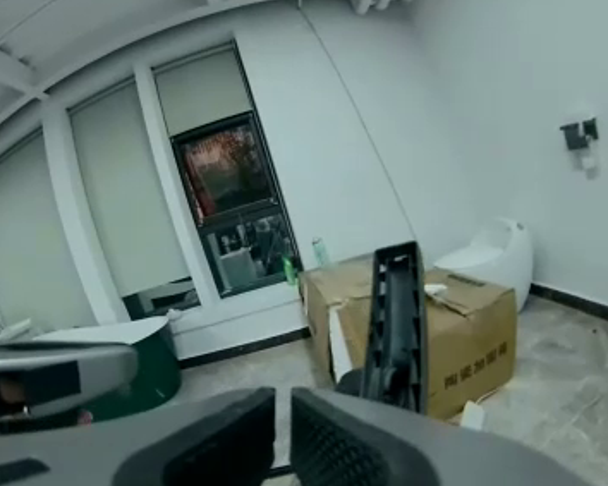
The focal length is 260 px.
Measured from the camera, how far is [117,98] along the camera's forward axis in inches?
69.73

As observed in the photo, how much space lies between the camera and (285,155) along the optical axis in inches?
72.52

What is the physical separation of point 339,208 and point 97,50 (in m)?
2.310

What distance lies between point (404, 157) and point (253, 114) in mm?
1253

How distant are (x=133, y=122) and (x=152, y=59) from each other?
1.846ft

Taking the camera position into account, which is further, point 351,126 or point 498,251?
point 351,126

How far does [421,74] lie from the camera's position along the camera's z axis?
1.874m

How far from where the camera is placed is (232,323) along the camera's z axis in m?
1.870

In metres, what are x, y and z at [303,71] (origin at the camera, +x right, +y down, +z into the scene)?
(0.008, -1.337, 1.824)

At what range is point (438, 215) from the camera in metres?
1.954

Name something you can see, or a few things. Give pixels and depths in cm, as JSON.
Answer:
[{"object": "cardboard box", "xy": [456, 330], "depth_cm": 84.3}]

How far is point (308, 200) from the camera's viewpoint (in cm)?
187.7

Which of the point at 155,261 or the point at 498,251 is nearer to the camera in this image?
the point at 498,251

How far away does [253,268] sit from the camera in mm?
2129

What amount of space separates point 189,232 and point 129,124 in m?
1.099

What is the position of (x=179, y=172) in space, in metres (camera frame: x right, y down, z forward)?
(-1.015, -0.590, 1.960)

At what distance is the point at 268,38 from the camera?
178.2cm

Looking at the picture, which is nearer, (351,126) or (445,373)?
(445,373)
